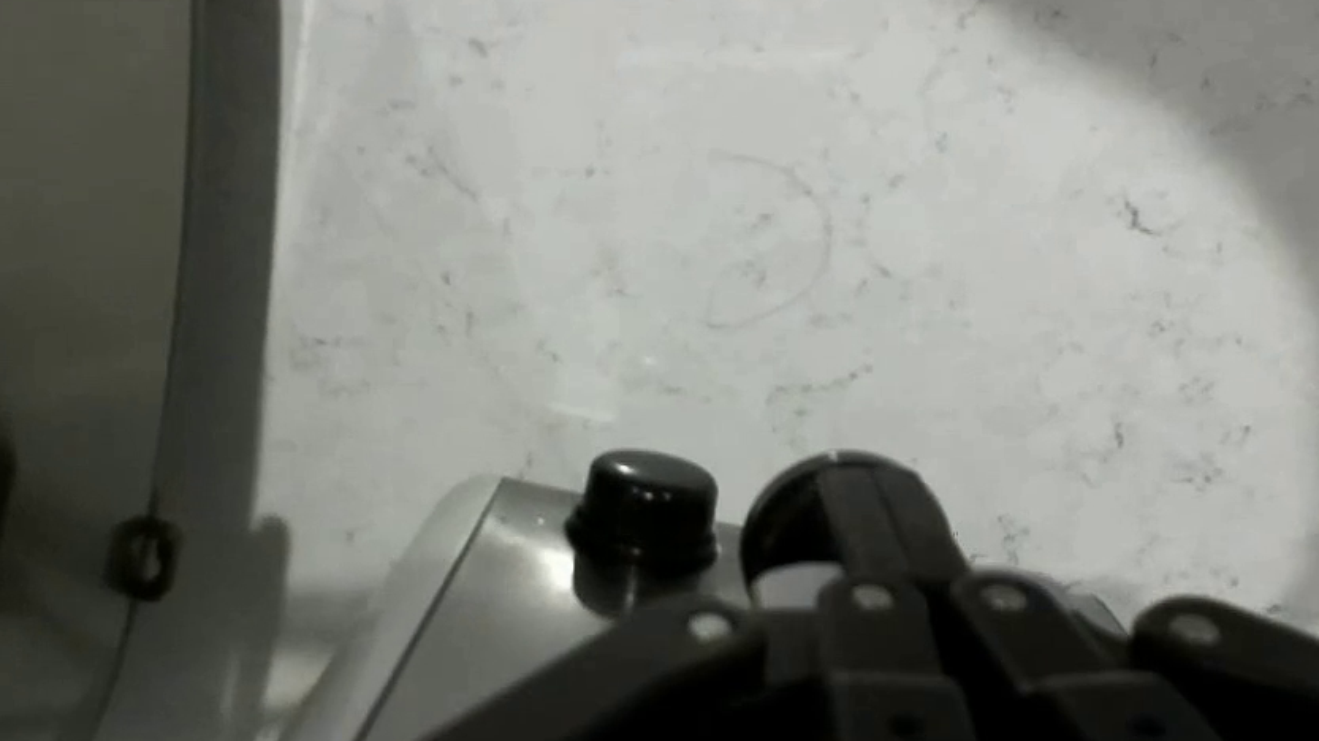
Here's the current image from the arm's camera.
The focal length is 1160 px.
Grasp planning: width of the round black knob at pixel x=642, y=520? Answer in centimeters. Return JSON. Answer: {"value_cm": 2.5}
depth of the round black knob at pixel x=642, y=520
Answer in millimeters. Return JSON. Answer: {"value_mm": 213}
